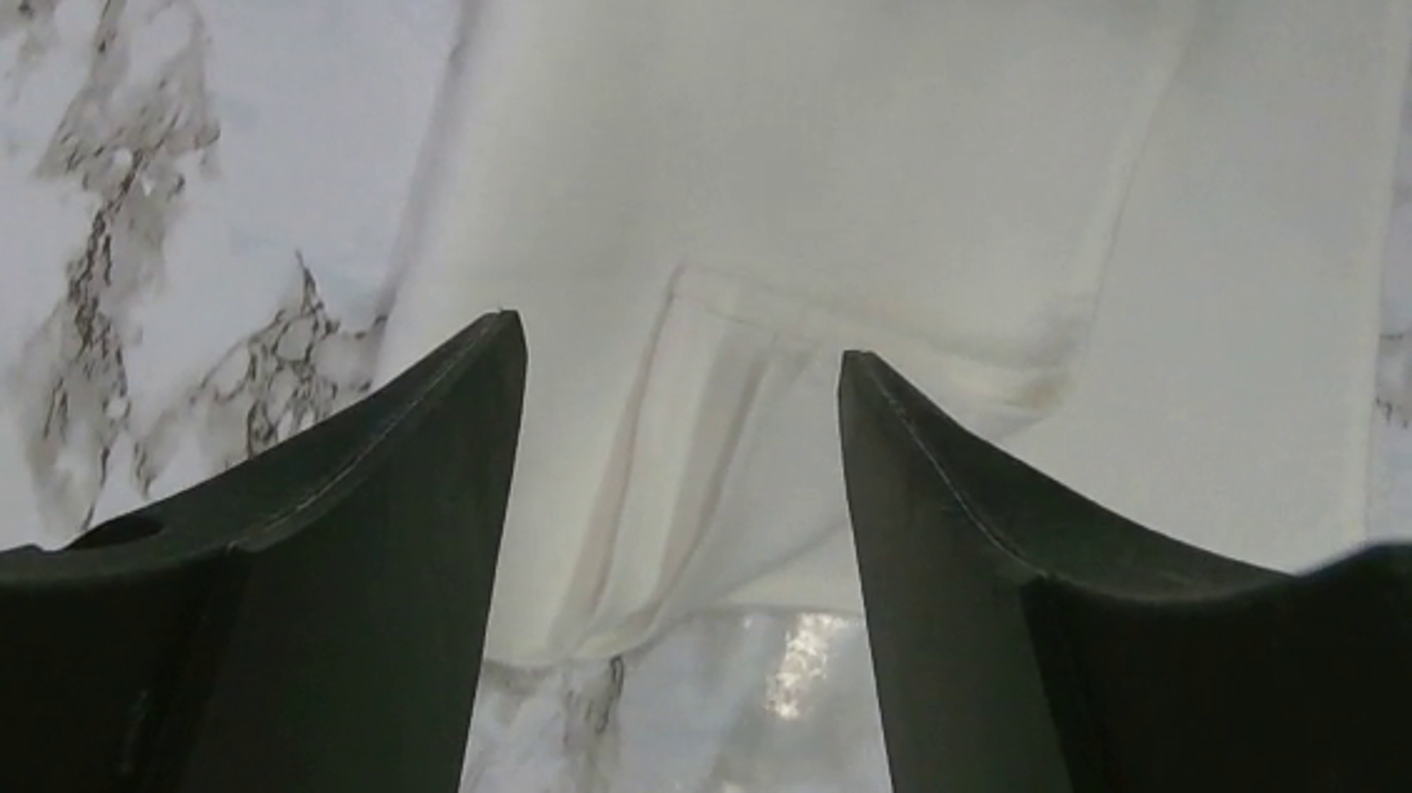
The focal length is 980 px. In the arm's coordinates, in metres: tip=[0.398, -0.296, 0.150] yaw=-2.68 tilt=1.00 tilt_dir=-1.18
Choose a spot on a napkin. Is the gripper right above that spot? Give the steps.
Napkin: pixel (857, 66)
Spot straight below the gripper: (642, 375)
Gap right in the picture ≈ 0.062 m
Gap up in the picture ≈ 0.090 m
Picture right, in the arm's axes = (cos(yaw), sin(yaw)) = (cos(-2.68), sin(-2.68)) = (-0.895, -0.445)
Picture up, in the arm's axes = (-sin(yaw), cos(yaw)) = (0.445, -0.895)
Move = gap right × picture right + gap up × picture up = 0.062 × (-0.895, -0.445) + 0.090 × (0.445, -0.895) = (-0.015, -0.108) m
Target = tip + move = (0.398, -0.296) + (-0.015, -0.108) = (0.383, -0.404) m
Length of the move = √((-0.015)² + (-0.108)²) = 0.109 m
Lined up (within 0.02 m)? 0.109 ≥ 0.02, so no
